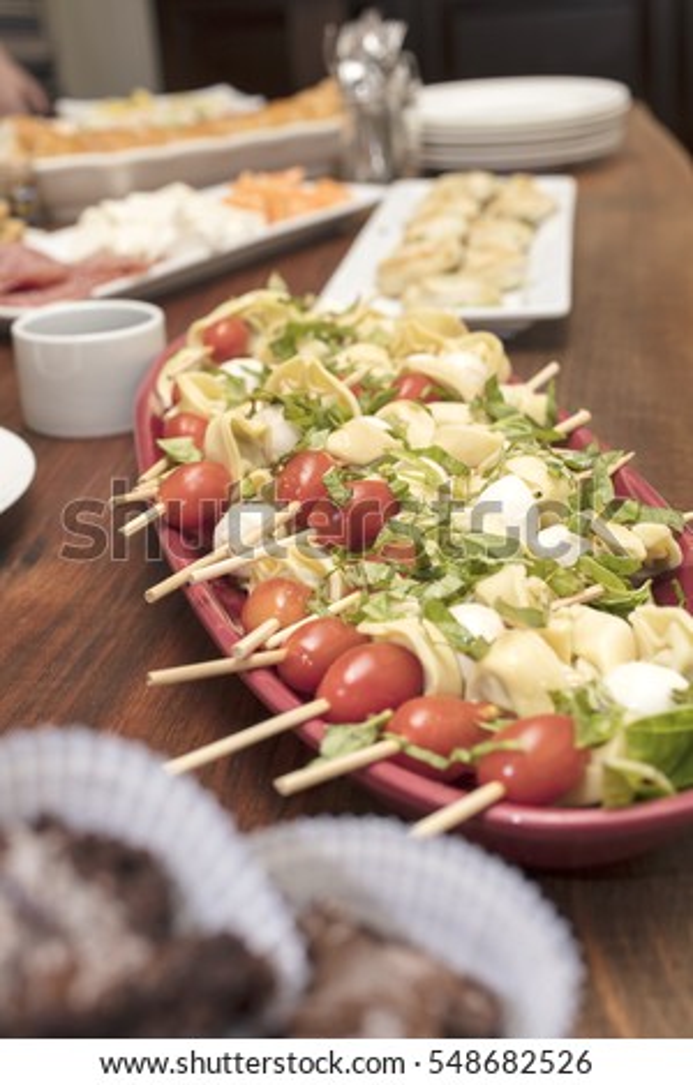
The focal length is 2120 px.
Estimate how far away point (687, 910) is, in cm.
62.0
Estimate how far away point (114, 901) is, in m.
0.517
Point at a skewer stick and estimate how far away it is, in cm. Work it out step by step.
Position in the image: (248, 737)
Endpoints: (165, 769), (329, 702)
Size in pixels = √((329 - 165)² + (769 - 702)²) = 177 px
True size ≈ 5.3 cm
Distance = focal length · true size / size in pixels = 2120 · 5.3 / 177 = 63.5 cm
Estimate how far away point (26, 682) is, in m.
0.743
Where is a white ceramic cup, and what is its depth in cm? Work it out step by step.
Position in the image: (84, 363)
Endpoints: (24, 416), (155, 305)
Size in pixels = √((155 - 24)² + (416 - 305)²) = 172 px
True size ≈ 7.9 cm
Distance = focal length · true size / size in pixels = 2120 · 7.9 / 172 = 97.4 cm
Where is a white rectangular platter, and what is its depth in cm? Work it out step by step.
Position in the image: (516, 303)
Endpoints: (345, 257), (571, 264)
Size in pixels = √((571 - 345)² + (264 - 257)²) = 226 px
True size ≈ 12.6 cm
Distance = focal length · true size / size in pixels = 2120 · 12.6 / 226 = 118.2 cm
